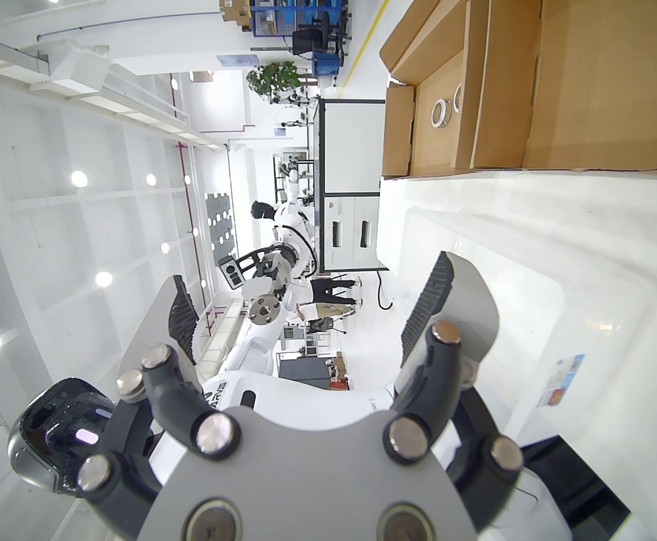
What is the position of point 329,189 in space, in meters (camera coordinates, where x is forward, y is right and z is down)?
(1.034, -0.010, -0.324)

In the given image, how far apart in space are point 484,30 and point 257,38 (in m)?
4.37

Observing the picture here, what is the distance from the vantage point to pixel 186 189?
19.665 feet

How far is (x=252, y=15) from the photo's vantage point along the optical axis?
3017mm

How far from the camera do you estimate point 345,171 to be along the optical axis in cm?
101.9

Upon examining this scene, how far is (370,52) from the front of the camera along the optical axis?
106.02 inches

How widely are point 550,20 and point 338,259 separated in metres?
0.96

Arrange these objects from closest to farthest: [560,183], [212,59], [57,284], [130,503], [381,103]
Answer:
[130,503] → [560,183] → [381,103] → [57,284] → [212,59]

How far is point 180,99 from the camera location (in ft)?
17.02

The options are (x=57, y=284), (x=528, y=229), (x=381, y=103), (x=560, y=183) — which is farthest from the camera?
(x=57, y=284)

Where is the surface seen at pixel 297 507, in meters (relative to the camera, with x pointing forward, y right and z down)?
(0.047, -0.006, 0.045)

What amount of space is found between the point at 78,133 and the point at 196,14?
7.908 ft

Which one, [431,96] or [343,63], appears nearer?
[431,96]

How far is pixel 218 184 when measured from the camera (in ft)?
20.26

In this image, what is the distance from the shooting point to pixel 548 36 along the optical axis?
0.834ft

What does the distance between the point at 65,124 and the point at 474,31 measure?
16.791 ft

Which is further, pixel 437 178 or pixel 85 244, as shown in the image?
pixel 85 244

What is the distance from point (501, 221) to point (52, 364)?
4881 millimetres

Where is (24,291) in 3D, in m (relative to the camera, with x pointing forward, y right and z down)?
(2.688, -3.693, 0.265)

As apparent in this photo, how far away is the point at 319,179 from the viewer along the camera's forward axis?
103.5 centimetres

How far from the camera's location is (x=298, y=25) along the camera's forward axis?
10.973 feet

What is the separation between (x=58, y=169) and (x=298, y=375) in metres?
4.65
